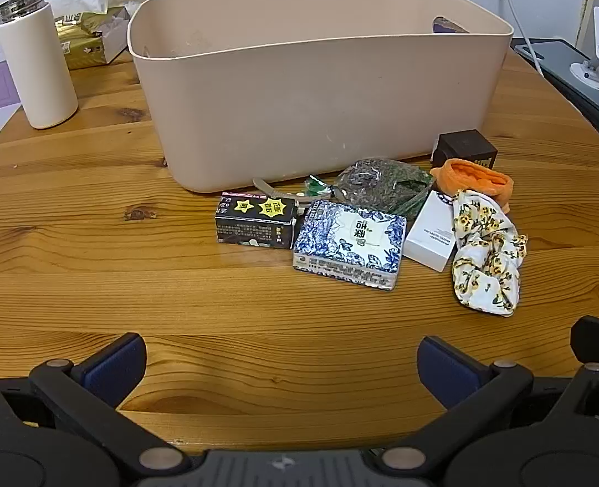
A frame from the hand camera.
Q1. At which pixel can you see a white box, and how far away, in metres? It may not be in the frame, in which case answer "unknown".
A1. (431, 232), 0.26 meters

Q2. Locate the floral scrunchie and estimate the distance from the camera (metres). It may not be in the frame, in which case answer "unknown".
A2. (488, 254), 0.24 meters

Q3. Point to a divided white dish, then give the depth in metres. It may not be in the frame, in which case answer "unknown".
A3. unknown

Q4. Please report the distance between the lens and the spot at pixel (228, 224). A rough figure will do.
A4. 0.27 meters

Q5. distance the spot at pixel (406, 75) and the spot at pixel (203, 444)
A rough figure will do.
A5. 0.26 meters

Q6. Which is more close to camera, the spot at pixel (574, 25) or the blue-and-white patterned box? It may not be in the frame, in which case answer "unknown".
A6. The blue-and-white patterned box

